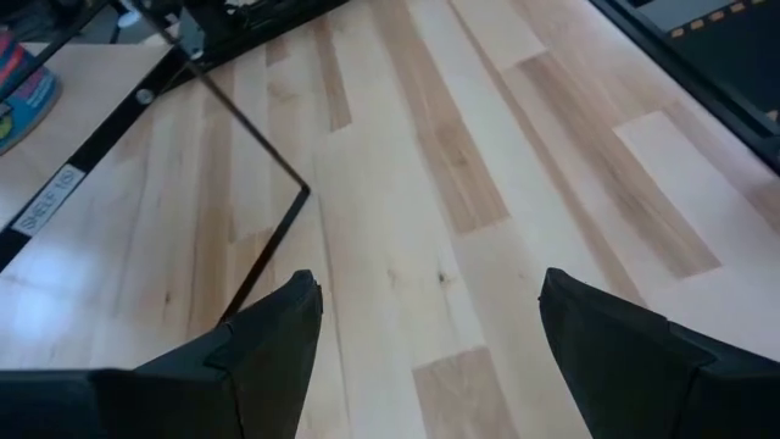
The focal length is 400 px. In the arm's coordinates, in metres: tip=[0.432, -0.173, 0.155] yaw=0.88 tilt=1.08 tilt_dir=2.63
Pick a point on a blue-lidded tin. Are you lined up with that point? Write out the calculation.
Blue-lidded tin: pixel (26, 107)
Going straight down, the gripper lands at: (492, 413)
Gap right in the image ≈ -0.212 m
Gap up in the image ≈ 0.132 m
Image right, in the arm's axes = (cos(yaw), sin(yaw)) = (cos(0.88), sin(0.88)) = (0.637, 0.771)
Image up, in the arm's axes = (-sin(yaw), cos(yaw)) = (-0.771, 0.637)
Move = gap right × image right + gap up × image up = -0.212 × (0.637, 0.771) + 0.132 × (-0.771, 0.637) = (-0.237, -0.079) m
New position = tip + move = (0.432, -0.173) + (-0.237, -0.079) = (0.195, -0.252) m
Distance to move = √((-0.237)² + (-0.079)²) = 0.250 m
Lined up (within 0.02 m)? 0.250 ≥ 0.02, so no
